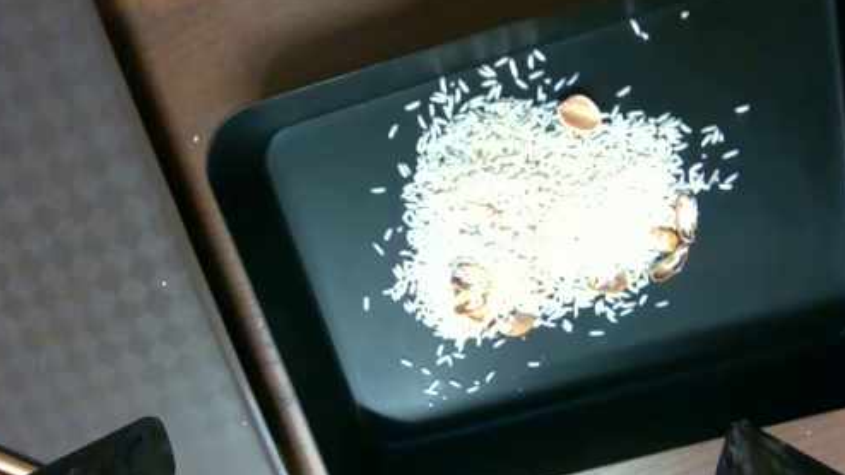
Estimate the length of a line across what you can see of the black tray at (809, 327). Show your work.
Actual size ≈ 18.5 cm
Opposite edges: (562, 14), (666, 448)
Size in the image = sqrt((666 - 562)^2 + (448 - 14)^2) = 446 px
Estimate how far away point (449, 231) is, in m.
0.251
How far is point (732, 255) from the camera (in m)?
0.252
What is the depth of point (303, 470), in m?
0.292
